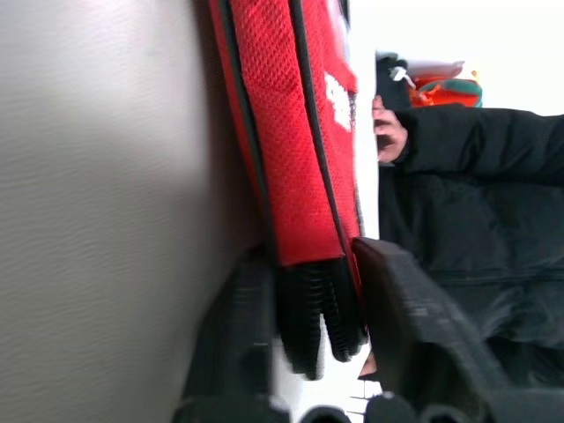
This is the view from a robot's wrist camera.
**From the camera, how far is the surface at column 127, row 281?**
2.7 in.

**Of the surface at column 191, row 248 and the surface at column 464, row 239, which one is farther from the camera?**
The surface at column 464, row 239.

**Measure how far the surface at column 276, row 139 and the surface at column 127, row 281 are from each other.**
1.7 in.

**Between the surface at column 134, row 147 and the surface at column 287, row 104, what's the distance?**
1.3 in.

